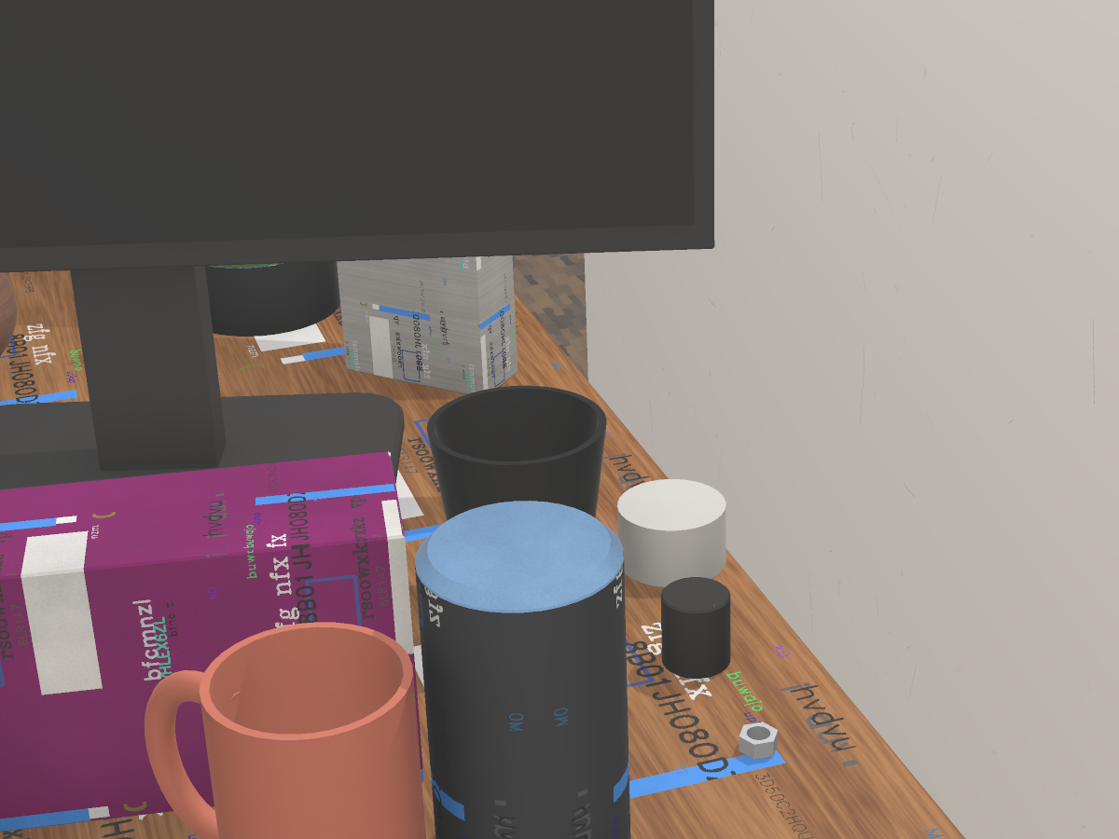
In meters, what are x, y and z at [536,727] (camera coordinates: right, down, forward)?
(-0.007, 0.096, 0.628)

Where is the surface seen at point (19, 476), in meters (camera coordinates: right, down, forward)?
(-0.251, 0.027, 0.937)

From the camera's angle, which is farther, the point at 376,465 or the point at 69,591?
the point at 376,465

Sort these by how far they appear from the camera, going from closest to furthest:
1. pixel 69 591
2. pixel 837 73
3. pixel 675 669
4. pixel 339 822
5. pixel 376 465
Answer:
pixel 339 822 < pixel 69 591 < pixel 376 465 < pixel 675 669 < pixel 837 73

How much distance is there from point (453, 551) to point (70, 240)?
326 millimetres

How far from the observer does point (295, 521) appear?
2.285ft

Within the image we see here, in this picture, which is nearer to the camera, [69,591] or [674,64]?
[69,591]

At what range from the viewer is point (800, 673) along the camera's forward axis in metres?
0.785

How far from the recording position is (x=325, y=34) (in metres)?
0.839

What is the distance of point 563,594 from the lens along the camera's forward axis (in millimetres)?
612

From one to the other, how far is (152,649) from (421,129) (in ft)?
0.901

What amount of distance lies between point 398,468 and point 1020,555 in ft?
1.054

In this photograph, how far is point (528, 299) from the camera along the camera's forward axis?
137.71 inches

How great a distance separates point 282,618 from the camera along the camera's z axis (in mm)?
691

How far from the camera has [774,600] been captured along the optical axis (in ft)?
4.510

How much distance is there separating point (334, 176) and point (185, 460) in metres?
0.161

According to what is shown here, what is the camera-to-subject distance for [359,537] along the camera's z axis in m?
0.685
